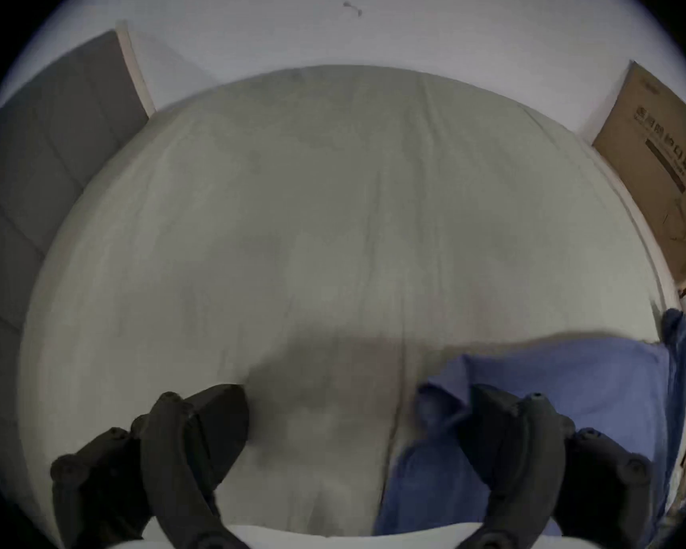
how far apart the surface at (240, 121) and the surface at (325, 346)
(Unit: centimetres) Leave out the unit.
26.3
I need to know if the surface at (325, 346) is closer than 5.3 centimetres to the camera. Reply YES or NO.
NO
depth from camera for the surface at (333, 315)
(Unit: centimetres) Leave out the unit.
9.5
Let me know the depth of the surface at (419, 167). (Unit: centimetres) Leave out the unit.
14.7
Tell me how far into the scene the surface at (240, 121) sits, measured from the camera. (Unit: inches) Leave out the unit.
8.1
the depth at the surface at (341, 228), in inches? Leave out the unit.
4.7
